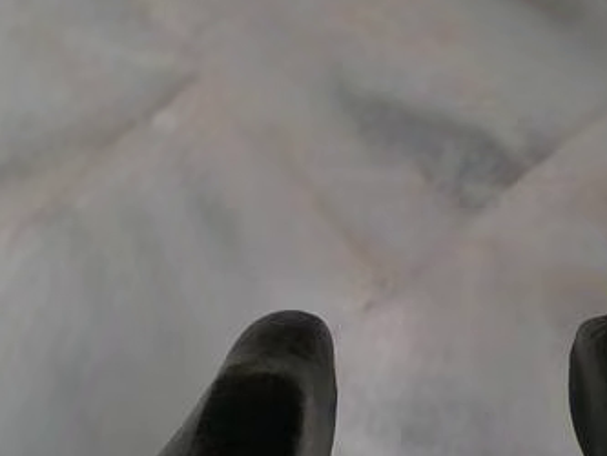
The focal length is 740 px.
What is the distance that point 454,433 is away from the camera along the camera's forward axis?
634mm

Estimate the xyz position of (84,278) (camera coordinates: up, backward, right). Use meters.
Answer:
(-0.046, -0.664, -0.195)

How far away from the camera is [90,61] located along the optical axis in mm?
725

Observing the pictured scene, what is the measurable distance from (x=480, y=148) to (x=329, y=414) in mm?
669

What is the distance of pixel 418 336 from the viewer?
0.660 metres

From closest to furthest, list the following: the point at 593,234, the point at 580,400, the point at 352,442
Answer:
the point at 580,400 → the point at 352,442 → the point at 593,234

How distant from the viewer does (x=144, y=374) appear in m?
0.643

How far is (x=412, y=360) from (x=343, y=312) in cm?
7.6

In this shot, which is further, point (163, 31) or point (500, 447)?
point (163, 31)

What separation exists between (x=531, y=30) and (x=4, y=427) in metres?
0.655

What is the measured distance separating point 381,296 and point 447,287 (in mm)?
63

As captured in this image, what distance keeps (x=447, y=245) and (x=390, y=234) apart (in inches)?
2.16

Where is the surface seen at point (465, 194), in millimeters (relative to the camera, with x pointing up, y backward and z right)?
(32, -710, 158)

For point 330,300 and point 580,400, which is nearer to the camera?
point 580,400

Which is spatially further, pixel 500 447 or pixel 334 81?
pixel 334 81

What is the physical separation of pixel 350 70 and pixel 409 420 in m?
0.350

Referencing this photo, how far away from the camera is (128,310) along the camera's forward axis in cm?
65.8

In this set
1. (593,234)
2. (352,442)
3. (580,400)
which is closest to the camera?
(580,400)

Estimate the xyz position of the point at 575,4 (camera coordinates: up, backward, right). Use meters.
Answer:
(0.247, -0.818, 0.301)

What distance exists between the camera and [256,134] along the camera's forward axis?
0.714 meters

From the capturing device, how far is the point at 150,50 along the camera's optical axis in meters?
0.734

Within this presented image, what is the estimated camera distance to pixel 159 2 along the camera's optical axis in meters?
0.753

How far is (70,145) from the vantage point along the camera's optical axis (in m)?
0.697
